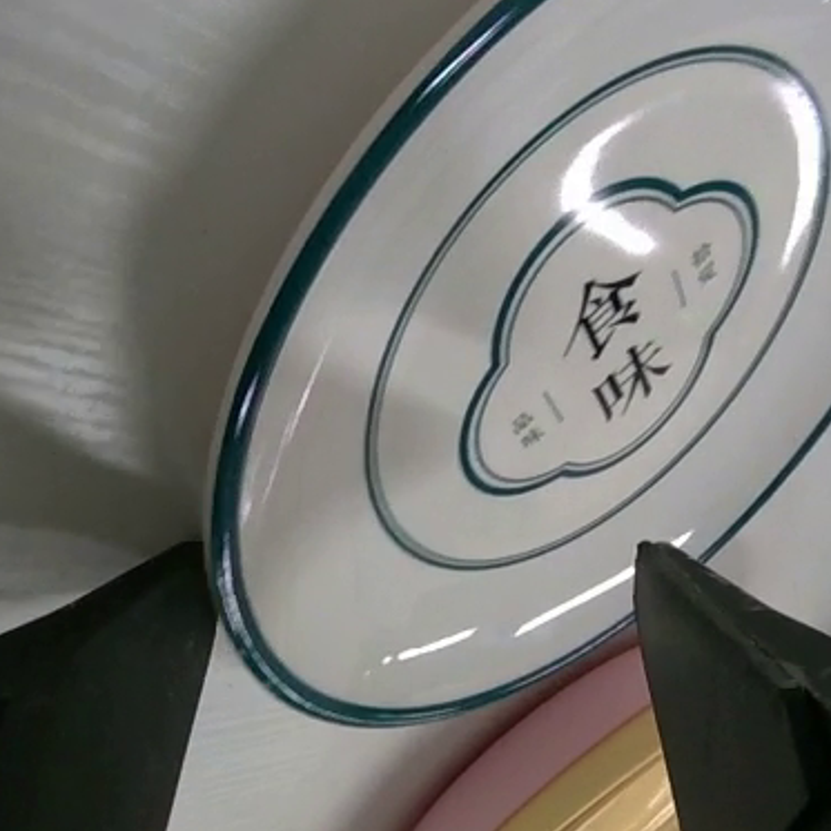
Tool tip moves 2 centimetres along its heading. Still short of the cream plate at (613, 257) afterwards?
Yep
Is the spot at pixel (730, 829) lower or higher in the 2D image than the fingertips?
Lower
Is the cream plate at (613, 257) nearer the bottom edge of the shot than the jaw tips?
Nope
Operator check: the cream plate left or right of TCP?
Right
